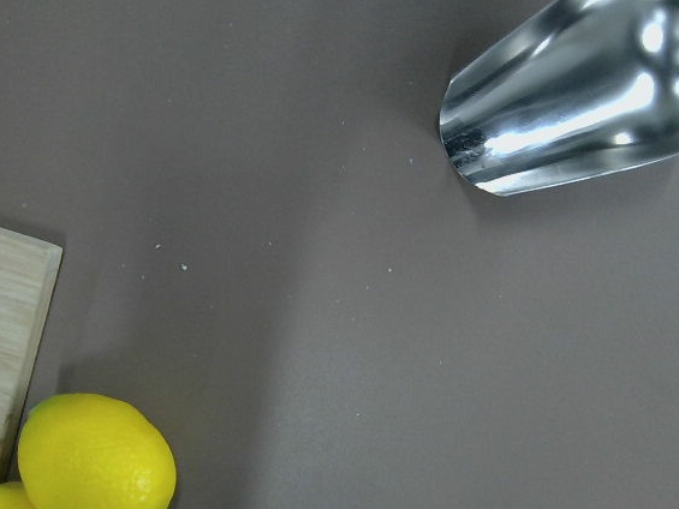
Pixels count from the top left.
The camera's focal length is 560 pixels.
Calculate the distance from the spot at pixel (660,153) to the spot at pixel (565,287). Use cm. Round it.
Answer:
~9 centimetres
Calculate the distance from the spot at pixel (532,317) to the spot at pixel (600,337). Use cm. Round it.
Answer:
~4 centimetres
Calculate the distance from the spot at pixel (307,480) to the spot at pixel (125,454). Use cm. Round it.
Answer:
~11 centimetres
